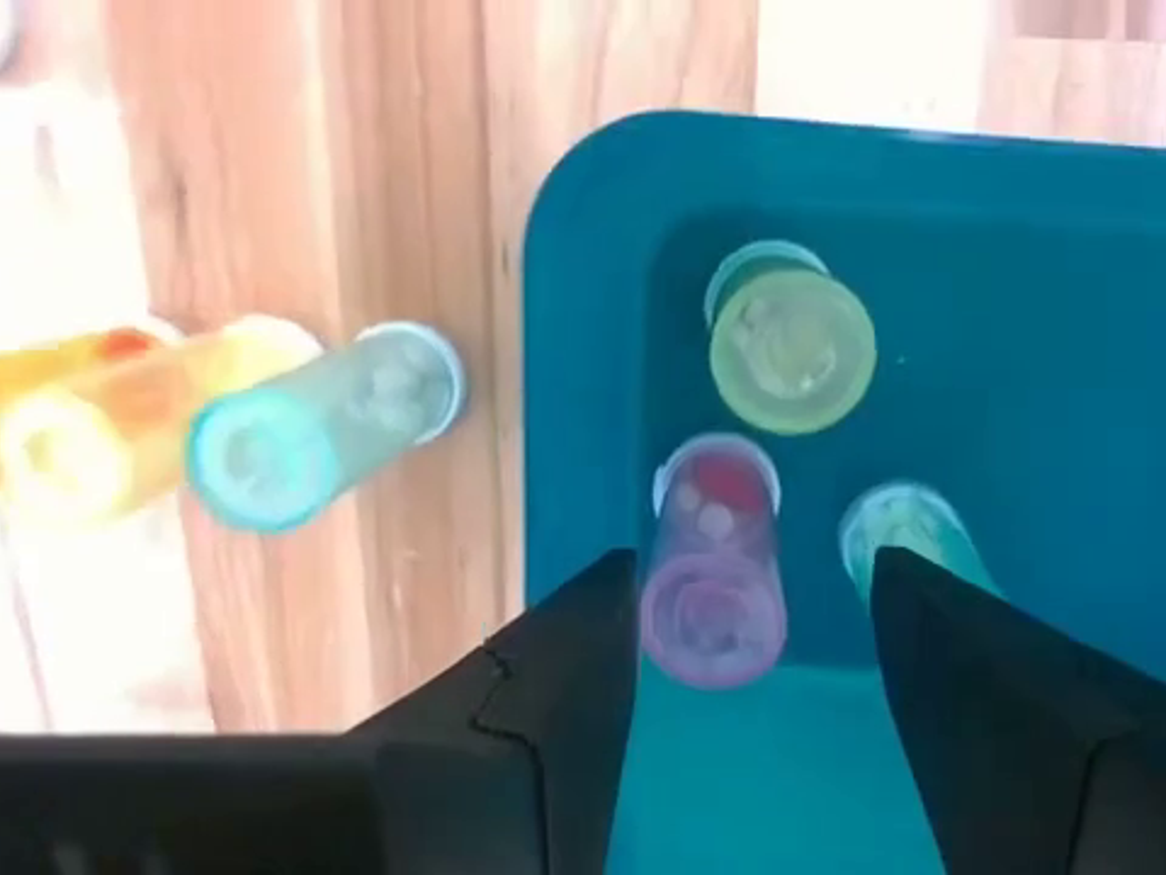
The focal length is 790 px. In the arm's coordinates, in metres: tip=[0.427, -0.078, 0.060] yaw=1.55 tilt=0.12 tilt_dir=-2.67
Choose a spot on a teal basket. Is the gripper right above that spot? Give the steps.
Teal basket: at (1162, 392)
Spot straight below the gripper: (759, 561)
Offset right in the picture ≈ 0.088 m
Offset up in the picture ≈ 0.014 m
Picture right, in the arm's axes = (cos(yaw), sin(yaw)) = (cos(1.55), sin(1.55)) = (0.021, 1.000)
Picture up, in the arm's axes = (-sin(yaw), cos(yaw)) = (-1.000, 0.021)
Move = offset right · picture right + offset up · picture up = 0.088 · (0.021, 1.000) + 0.014 · (-1.000, 0.021) = (-0.012, 0.088) m
New position = tip + move = (0.427, -0.078) + (-0.012, 0.088) = (0.415, 0.010) m
Length of the move = √((-0.012)² + 0.088²) = 0.089 m
Lined up (within 0.02 m)? 0.089 ≥ 0.02, so no
